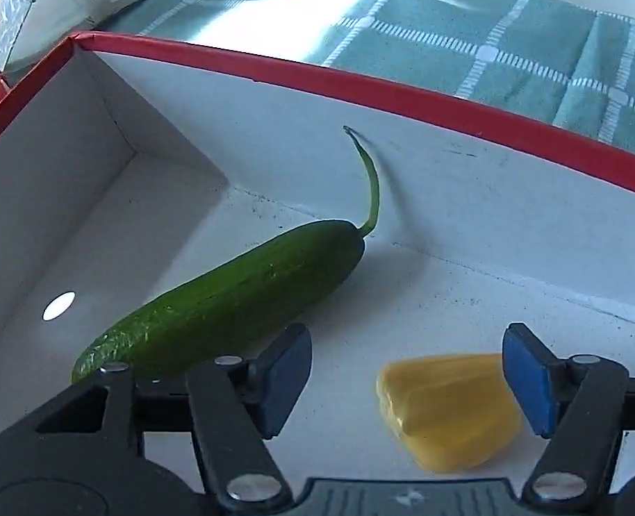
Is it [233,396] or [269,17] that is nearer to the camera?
[233,396]

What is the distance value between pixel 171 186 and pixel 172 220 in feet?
0.078

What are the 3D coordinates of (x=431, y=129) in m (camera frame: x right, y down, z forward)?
(0.038, -0.044, 0.171)

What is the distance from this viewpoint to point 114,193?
292 millimetres

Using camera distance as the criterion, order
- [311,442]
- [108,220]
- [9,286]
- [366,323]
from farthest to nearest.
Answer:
1. [108,220]
2. [9,286]
3. [366,323]
4. [311,442]

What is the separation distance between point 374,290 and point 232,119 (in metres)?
0.098

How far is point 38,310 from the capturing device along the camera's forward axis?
25.9 centimetres

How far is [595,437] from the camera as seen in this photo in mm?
64

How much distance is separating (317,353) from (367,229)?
0.186 ft

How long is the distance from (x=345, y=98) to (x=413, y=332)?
0.324 ft

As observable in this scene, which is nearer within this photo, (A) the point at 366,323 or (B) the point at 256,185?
(A) the point at 366,323

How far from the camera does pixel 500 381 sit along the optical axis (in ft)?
0.563

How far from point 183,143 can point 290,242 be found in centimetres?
9.5

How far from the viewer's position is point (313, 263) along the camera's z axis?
20.8 centimetres

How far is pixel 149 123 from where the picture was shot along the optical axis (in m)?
0.264

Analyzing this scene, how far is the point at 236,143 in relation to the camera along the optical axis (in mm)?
239

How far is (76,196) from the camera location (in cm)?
28.0

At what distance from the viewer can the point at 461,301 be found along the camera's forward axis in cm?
21.5

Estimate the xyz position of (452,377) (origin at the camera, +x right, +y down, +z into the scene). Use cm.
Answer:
(4.6, 4.2, 17.4)

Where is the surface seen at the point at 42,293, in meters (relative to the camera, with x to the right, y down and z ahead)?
(-0.157, 0.023, 0.264)

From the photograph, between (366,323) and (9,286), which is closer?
(366,323)

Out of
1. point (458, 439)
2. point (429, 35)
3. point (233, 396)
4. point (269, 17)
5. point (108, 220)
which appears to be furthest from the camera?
point (269, 17)

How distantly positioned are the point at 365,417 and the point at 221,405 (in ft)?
0.412
